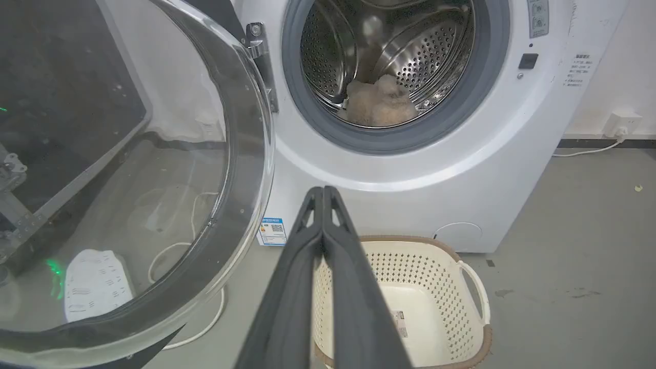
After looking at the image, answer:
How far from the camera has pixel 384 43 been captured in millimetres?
689

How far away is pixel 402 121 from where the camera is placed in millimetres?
583

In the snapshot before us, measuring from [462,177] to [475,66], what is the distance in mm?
198

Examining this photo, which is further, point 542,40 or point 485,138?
point 485,138

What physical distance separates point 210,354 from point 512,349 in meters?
0.612

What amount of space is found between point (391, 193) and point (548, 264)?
1.567ft

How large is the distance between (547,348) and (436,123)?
50.3cm

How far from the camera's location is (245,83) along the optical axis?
233 mm

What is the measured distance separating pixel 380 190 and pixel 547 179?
74.0 centimetres

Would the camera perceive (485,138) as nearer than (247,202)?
No

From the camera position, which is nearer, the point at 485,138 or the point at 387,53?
the point at 485,138

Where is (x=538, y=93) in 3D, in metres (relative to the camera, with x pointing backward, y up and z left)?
(-0.378, 0.135, -0.333)

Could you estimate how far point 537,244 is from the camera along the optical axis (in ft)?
2.156

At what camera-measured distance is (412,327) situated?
1.697 ft

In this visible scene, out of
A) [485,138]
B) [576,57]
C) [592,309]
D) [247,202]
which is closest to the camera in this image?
[247,202]

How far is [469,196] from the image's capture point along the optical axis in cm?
50.6

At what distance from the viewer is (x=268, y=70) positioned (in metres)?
0.402

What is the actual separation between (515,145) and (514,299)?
36.9 centimetres

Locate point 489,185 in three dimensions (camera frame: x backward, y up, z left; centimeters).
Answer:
(-48.5, -1.2, -32.0)

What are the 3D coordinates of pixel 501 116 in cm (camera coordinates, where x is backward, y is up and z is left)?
(-41.6, 10.7, -29.8)

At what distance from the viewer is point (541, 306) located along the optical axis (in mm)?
534

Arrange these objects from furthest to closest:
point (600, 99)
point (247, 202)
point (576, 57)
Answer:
point (600, 99) → point (576, 57) → point (247, 202)

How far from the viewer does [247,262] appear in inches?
26.44
